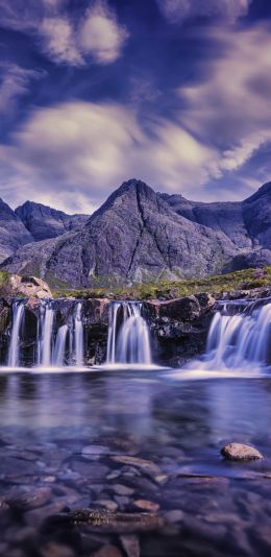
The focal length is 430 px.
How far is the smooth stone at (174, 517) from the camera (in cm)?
625.0
